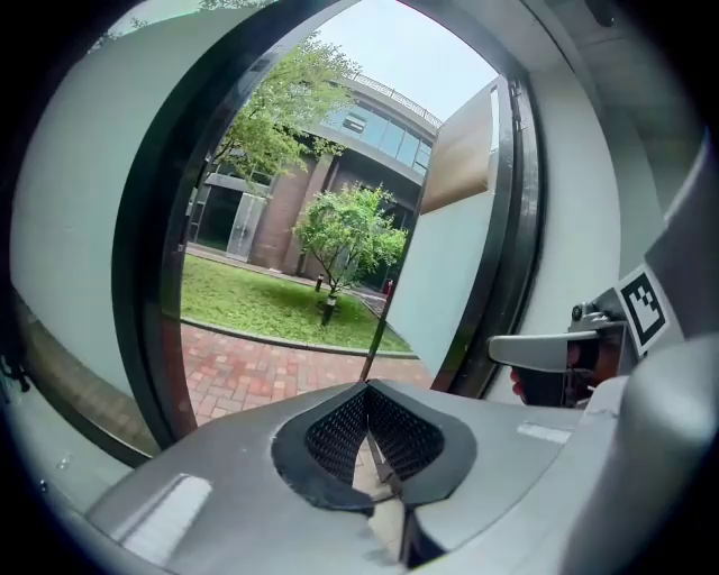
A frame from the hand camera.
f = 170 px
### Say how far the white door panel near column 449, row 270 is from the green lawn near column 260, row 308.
roughly 2.75 m

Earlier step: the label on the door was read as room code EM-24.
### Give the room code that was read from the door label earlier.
Room code EM-24

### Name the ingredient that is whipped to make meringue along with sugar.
Egg whites

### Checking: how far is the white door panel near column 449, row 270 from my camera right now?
roughly 0.72 m

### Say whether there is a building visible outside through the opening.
Yes, there is.

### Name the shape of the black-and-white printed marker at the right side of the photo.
Square

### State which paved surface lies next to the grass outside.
A red brick pavement is next to the grass.

